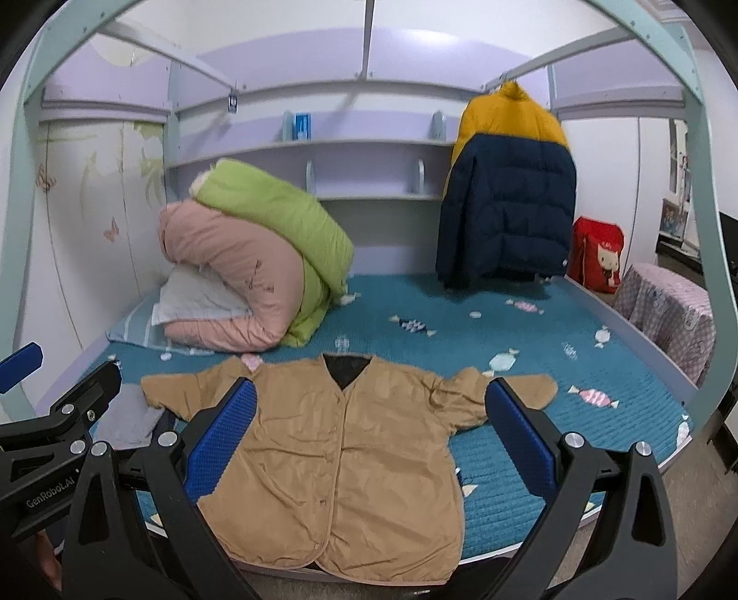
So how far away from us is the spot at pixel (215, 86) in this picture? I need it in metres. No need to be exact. 0.90
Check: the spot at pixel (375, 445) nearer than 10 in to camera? Nope
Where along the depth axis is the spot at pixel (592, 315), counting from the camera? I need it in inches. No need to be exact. 36
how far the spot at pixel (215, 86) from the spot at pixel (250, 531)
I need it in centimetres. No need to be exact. 158
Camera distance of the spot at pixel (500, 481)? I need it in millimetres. 412
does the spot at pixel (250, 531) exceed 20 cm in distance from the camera Yep
